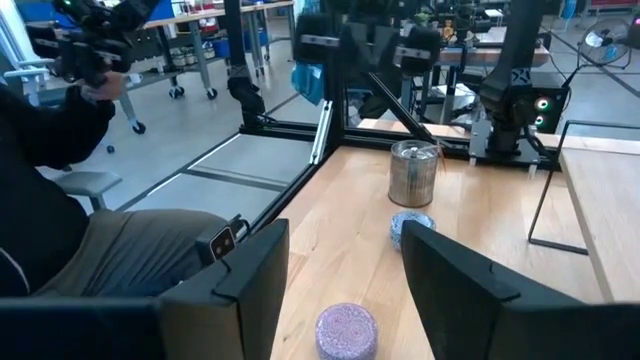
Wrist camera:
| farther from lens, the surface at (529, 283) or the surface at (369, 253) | the surface at (369, 253) |
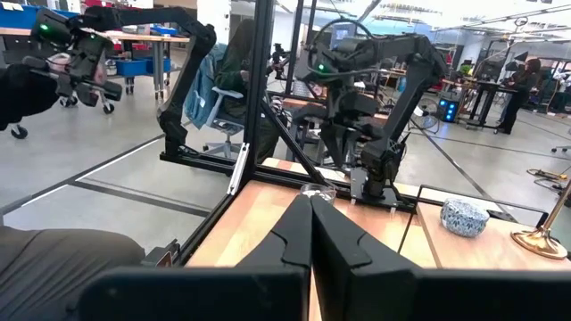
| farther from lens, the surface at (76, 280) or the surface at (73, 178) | the surface at (73, 178) |
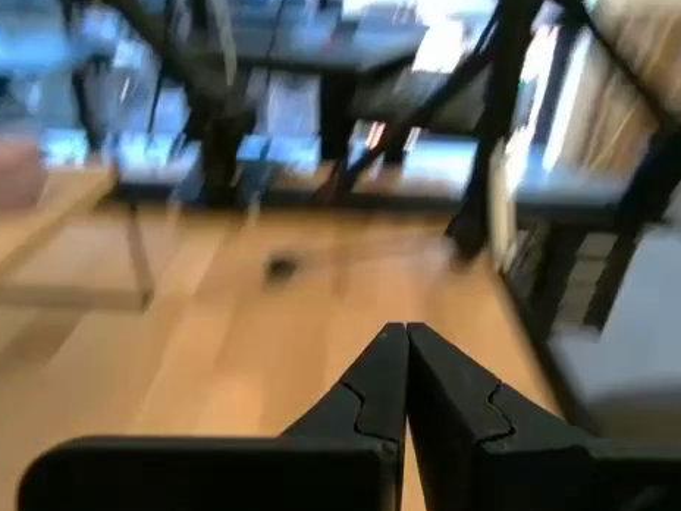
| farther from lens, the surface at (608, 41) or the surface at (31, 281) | the surface at (608, 41) |
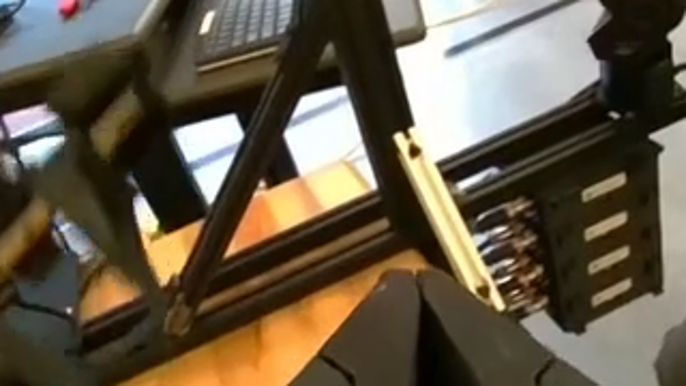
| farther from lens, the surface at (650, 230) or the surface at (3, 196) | the surface at (650, 230) |
